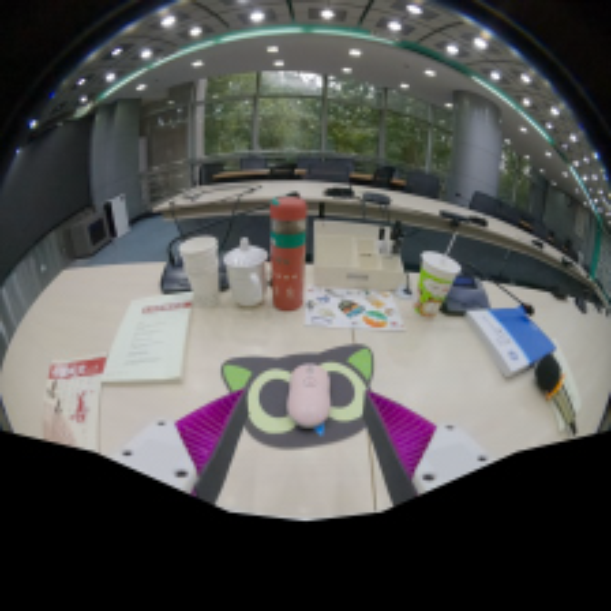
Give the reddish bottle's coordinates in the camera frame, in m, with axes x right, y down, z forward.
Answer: [-0.026, -0.152, 0.382]
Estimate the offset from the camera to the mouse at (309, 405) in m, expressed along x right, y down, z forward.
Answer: [0.005, 0.126, 0.283]
